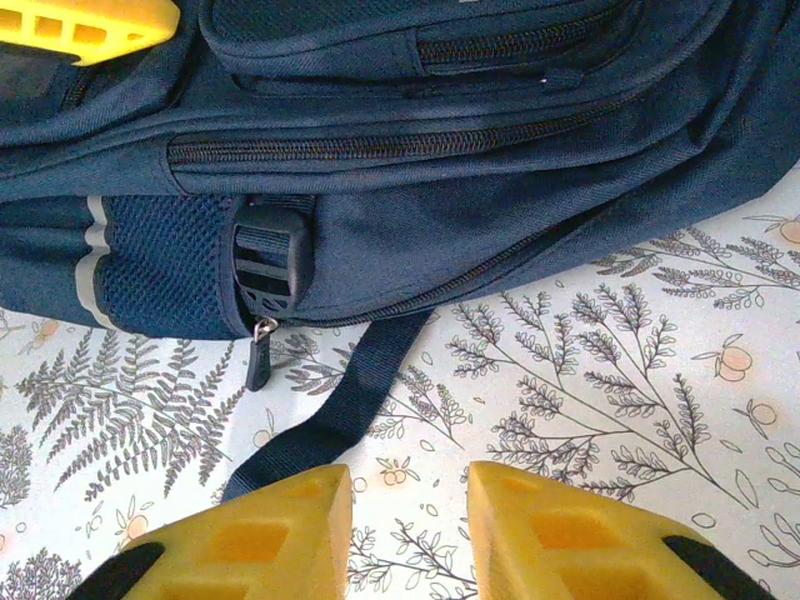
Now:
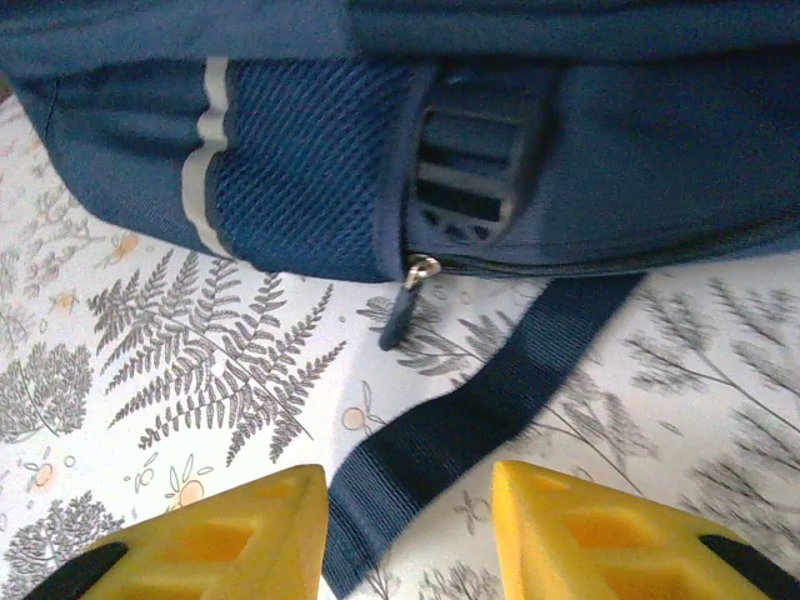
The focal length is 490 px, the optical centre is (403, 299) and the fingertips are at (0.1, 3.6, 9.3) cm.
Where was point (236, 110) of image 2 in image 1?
[114, 225]
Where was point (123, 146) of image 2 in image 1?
[26, 255]
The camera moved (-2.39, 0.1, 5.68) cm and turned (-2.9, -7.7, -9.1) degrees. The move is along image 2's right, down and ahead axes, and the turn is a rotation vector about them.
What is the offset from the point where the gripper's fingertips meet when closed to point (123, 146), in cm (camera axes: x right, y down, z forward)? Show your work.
Match in image 1: (26, 255)
Lens distortion: small
Corrected for the turn = (26, 255) rotated by (2.9, 7.7, 9.1) degrees = (131, 185)
Parallax in y = 185 − 146 = 39 px
Pixels from centre = 185 − 299 = -114 px
Depth = (focal length × move down − pixels from centre × move ahead) ÷ parallax = (490 × 0.1 − (-114) × 5.68) ÷ 39 = (49 − (-647.52)) ÷ 39 = 696.52 ÷ 39 = 17.9 cm
Right of the camera ≈ -10.4 cm
Down from the camera ≈ -5.7 cm
From the fingertips = (right, down, depth) − fingertips = (-10.4, -5.7, 17.9) − (0.1, 3.6, 9.3) = (-10.5, -9.3, 8.6) cm
Between the fingers? no
